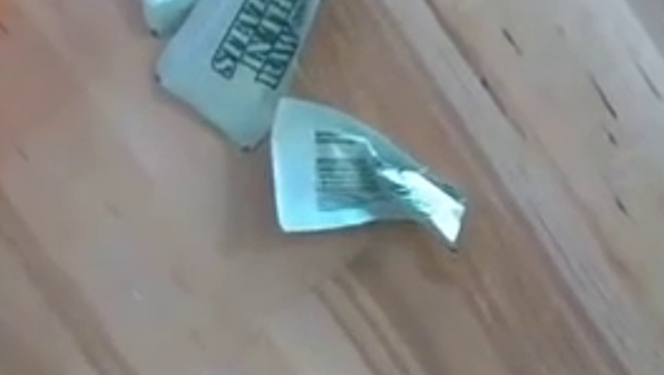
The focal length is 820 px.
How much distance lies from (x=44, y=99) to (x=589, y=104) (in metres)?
0.148

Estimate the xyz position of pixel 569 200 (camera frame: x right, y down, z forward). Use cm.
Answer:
(6.7, 0.4, 22.6)

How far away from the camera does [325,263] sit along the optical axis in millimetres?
225

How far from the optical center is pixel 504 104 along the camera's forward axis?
226mm

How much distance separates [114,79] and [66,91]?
0.013 m

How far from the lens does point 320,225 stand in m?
0.221

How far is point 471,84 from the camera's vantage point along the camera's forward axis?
226mm

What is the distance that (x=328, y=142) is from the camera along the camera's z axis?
220 millimetres

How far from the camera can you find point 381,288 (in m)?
0.225

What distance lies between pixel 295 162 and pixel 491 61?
61 millimetres

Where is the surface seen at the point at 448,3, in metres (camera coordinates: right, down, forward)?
(0.032, -0.049, 0.227)

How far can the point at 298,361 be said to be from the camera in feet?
0.737

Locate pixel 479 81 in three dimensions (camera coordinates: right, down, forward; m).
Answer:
(0.041, -0.029, 0.226)

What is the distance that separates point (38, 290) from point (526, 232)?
0.441 ft

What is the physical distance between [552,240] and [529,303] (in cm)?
1.9

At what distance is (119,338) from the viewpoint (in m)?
0.224

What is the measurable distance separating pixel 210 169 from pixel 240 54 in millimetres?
32

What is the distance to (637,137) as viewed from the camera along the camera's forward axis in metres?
0.226
